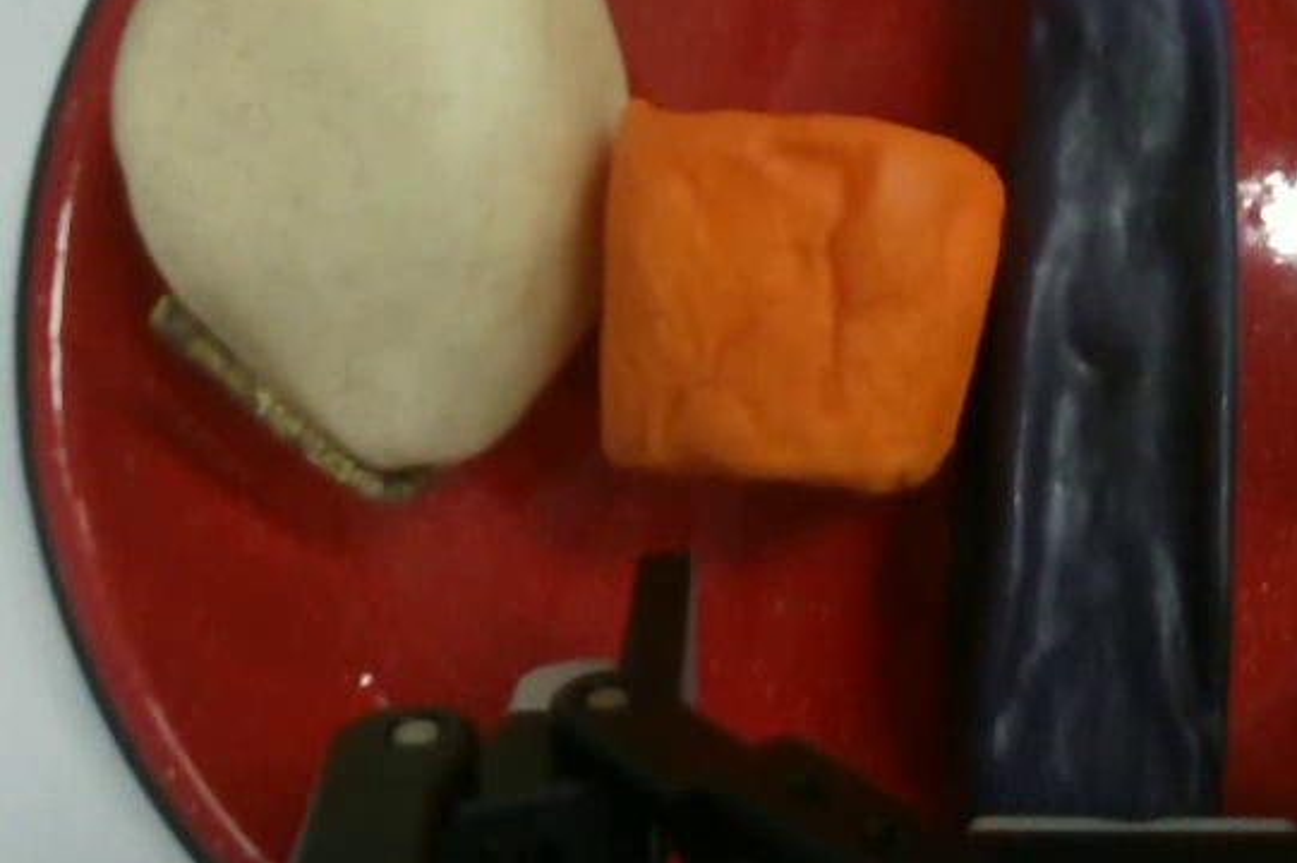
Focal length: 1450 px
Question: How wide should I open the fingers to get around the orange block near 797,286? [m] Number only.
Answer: 0.050

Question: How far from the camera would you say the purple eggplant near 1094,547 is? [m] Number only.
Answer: 0.200

